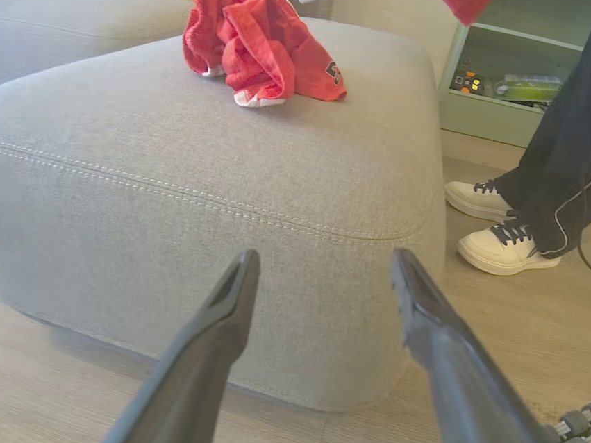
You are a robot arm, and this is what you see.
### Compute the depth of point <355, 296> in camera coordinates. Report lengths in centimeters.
28.3 cm.

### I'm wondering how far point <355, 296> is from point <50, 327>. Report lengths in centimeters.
52.6 cm.

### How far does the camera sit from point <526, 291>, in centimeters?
71.6 cm.

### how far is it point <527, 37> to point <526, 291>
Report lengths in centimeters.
111.3 cm.

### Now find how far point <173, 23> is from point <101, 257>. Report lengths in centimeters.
72.8 cm.

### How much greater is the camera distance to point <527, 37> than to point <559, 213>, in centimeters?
58.1 cm.

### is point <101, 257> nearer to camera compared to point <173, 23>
Yep.

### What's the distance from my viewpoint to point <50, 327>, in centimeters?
56.7 cm.

